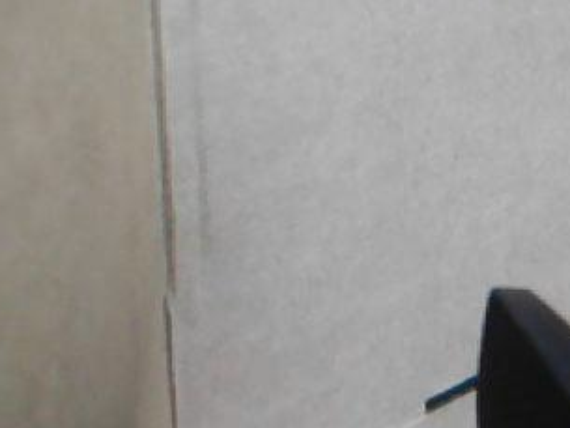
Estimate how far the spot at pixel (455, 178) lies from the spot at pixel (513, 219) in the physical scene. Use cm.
~2.3 cm

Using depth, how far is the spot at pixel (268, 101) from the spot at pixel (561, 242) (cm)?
~9.3 cm

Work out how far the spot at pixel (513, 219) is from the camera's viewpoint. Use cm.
~20.3 cm

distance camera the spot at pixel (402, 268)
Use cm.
~18.8 cm

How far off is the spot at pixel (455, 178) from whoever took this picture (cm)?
~18.8 cm

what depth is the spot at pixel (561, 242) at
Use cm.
~21.5 cm

